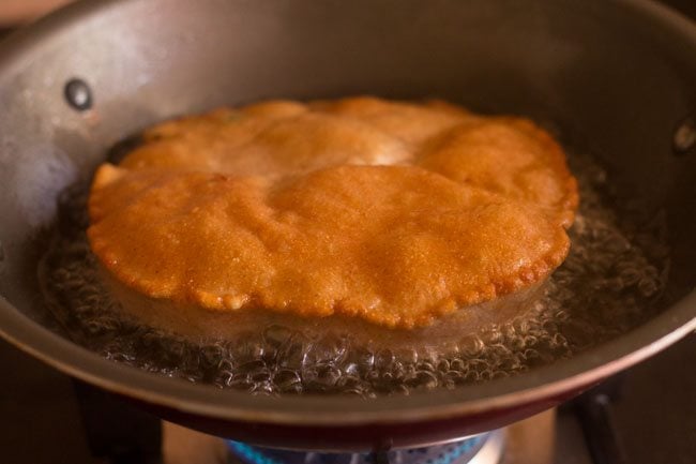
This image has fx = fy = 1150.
<question>I'm curious how long the crispy fried dough is.</question>
<answer>13.7 centimeters</answer>
